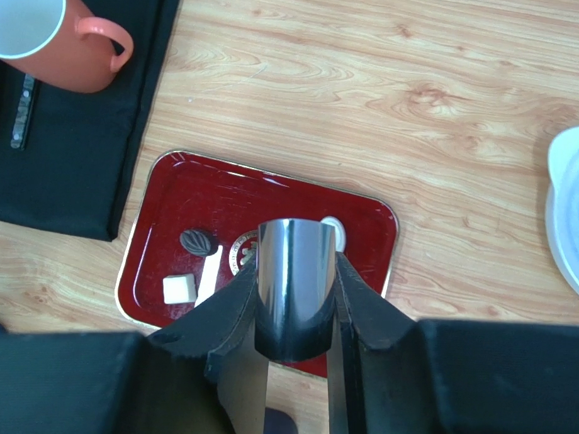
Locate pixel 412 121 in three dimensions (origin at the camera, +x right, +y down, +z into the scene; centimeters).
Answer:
(11.8, -9.2, 38.5)

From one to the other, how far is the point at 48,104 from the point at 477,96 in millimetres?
429

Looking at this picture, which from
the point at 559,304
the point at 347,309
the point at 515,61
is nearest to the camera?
the point at 347,309

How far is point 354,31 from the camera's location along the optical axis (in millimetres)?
399

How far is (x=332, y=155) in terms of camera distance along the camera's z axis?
15.36 inches

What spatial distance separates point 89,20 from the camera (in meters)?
0.33

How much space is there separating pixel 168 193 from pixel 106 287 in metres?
0.11

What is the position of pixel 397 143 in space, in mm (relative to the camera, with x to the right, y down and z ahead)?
(103, -71, 385)

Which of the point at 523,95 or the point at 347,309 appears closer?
the point at 347,309

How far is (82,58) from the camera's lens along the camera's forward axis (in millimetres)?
354

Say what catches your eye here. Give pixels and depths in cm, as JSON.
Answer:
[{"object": "white cube", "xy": [179, 289], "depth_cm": 37.7}]

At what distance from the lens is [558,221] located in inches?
13.63

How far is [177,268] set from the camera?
39.3 cm

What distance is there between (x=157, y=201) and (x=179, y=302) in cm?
10.0

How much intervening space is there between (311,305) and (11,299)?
1.399ft

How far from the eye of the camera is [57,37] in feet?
1.04

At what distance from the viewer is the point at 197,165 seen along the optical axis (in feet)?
1.31

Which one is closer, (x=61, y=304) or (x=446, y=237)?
(x=446, y=237)
